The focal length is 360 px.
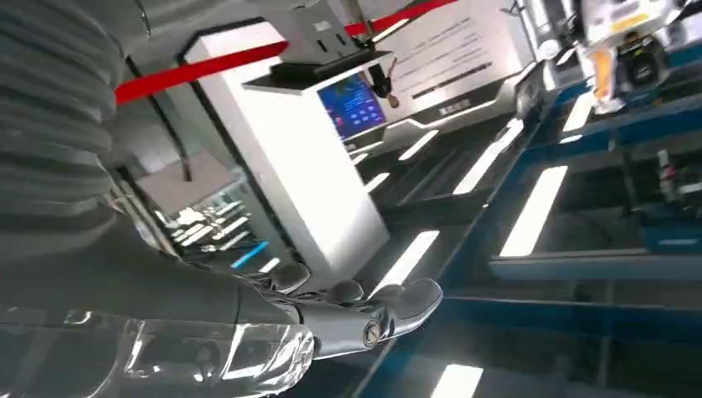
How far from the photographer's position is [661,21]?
4.422ft

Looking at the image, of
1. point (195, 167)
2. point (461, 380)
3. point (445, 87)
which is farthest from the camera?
point (445, 87)

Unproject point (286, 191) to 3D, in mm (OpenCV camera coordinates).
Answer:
(-596, -92, 3277)

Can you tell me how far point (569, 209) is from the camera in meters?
2.894

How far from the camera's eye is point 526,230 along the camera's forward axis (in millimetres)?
2613

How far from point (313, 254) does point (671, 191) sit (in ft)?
8.890

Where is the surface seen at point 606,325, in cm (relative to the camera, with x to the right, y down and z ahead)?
(128.6, 62.1, 178.6)

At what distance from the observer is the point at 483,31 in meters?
5.529

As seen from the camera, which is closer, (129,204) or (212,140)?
(129,204)

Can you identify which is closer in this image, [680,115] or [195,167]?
[195,167]

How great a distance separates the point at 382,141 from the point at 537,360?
5349 millimetres

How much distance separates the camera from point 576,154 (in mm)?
3429

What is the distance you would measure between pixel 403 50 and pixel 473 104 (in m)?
1.569

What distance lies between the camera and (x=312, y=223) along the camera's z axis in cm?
337.9

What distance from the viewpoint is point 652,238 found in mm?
1644

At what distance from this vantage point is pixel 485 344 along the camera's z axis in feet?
6.936

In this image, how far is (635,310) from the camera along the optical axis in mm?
1673

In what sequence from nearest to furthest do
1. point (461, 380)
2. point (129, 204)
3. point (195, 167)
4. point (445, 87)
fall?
point (195, 167) < point (461, 380) < point (129, 204) < point (445, 87)

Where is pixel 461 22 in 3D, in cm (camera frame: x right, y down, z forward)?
(174.8, -284.0, 564.1)

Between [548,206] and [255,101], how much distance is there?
257.4cm

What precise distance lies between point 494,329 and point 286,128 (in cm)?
235.7

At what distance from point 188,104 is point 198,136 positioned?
341 mm

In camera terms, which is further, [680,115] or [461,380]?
[680,115]
